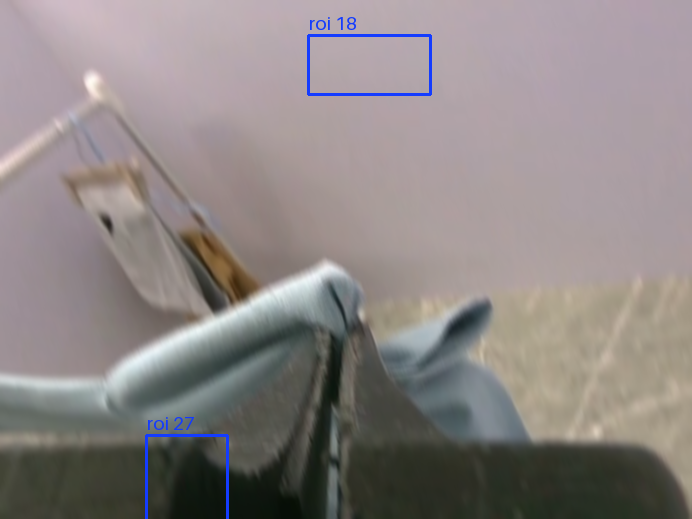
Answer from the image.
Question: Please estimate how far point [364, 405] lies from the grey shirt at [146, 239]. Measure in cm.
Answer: My estimate is 83.0 cm.

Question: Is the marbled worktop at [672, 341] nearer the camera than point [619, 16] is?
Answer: No

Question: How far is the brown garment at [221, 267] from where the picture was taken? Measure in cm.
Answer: I'd say 83.8 cm.

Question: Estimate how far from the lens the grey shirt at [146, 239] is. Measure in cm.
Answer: Somewhere near 86.1 cm.

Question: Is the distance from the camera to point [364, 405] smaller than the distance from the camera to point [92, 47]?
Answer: Yes

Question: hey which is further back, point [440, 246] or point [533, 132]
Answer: Point [440, 246].

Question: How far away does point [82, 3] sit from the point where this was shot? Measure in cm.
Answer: Close to 91.5 cm.

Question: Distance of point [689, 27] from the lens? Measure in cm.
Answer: Depth: 61.1 cm.

